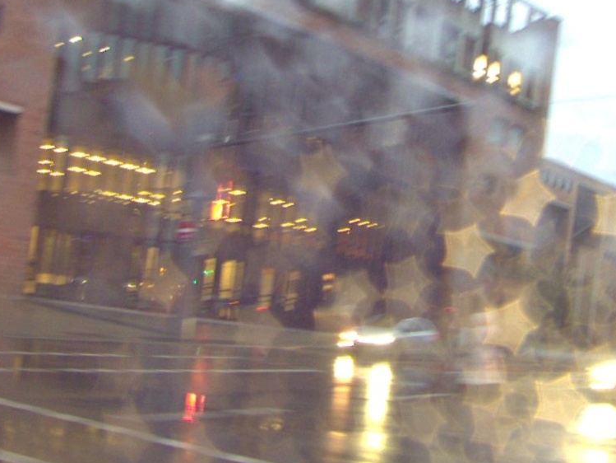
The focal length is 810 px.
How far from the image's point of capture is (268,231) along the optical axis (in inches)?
1273

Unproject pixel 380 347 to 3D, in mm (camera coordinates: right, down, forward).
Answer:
(2327, 3602, 26016)

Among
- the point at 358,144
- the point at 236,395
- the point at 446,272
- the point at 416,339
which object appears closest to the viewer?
the point at 236,395

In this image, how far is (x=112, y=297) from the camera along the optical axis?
98.0 feet

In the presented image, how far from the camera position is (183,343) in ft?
75.4

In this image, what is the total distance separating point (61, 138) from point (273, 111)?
8.18 m

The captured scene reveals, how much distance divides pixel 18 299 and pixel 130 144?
6.73m

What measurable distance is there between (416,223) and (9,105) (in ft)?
63.7

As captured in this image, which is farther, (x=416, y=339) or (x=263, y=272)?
(x=263, y=272)

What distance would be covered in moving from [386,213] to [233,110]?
29.5 ft

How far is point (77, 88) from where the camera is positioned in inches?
1172

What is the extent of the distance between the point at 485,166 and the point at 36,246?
26.7 metres

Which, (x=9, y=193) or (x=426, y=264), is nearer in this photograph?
(x=9, y=193)

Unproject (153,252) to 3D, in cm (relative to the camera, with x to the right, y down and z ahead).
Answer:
(-576, 76, 3023)

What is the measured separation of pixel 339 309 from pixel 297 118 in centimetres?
798

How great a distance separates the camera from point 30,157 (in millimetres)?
28511

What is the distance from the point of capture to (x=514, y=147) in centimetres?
5175

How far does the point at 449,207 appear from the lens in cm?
4464

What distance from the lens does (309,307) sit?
3352 centimetres

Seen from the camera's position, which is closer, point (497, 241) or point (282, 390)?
point (282, 390)

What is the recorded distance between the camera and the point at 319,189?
3378cm

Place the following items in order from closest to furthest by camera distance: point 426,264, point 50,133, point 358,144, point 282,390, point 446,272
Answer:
point 282,390 → point 50,133 → point 358,144 → point 426,264 → point 446,272

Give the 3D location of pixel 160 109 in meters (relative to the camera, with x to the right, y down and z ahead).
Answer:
(-5.43, -4.31, 30.32)
